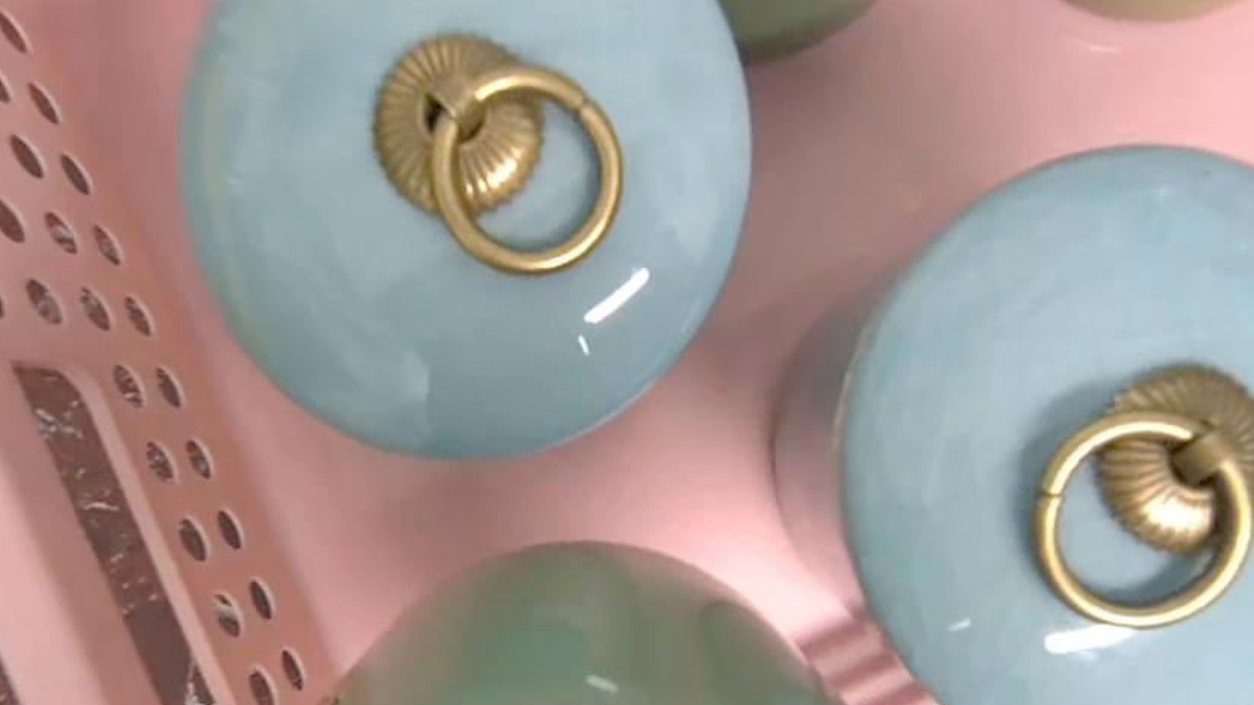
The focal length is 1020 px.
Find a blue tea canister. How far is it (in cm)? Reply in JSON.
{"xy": [466, 142], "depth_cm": 12.8}
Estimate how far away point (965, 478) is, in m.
0.130
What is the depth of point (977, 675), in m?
0.134
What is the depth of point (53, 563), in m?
0.153
